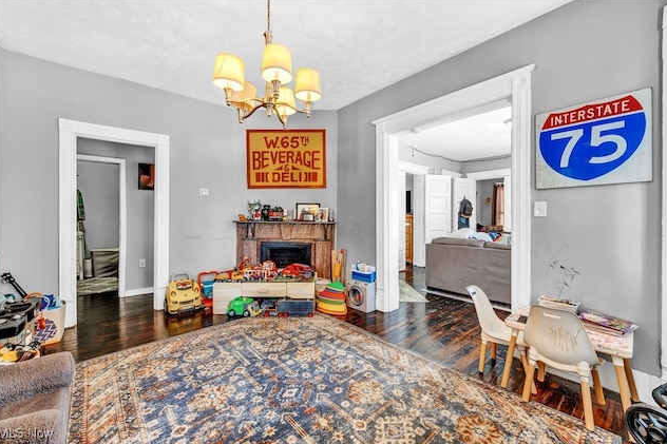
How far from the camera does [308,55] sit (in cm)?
277

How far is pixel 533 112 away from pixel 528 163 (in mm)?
396

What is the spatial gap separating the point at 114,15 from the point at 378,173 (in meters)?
2.79

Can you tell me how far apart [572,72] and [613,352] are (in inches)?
72.7

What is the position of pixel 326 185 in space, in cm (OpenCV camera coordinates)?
(-10, -54, 423)

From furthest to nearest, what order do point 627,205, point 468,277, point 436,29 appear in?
point 468,277, point 436,29, point 627,205

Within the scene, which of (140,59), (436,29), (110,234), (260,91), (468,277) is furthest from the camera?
(110,234)

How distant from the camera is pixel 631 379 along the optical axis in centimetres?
174

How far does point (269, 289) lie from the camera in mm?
3498

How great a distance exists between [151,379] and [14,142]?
103 inches

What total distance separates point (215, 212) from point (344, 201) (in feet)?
5.90

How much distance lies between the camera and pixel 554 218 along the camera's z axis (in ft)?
7.13

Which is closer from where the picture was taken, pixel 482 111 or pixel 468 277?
pixel 482 111

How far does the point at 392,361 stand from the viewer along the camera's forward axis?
231 cm

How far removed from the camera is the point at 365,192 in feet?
12.5

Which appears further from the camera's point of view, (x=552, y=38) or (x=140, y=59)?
(x=140, y=59)

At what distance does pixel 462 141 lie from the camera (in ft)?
18.3

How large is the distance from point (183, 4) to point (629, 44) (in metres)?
3.00

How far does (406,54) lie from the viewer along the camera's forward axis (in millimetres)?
2748

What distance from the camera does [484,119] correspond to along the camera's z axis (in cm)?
438

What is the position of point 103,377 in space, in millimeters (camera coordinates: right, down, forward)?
(-1618, 1094, 2048)

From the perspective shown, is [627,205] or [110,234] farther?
[110,234]

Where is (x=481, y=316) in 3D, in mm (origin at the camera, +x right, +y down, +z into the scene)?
(1130, 724, 2226)
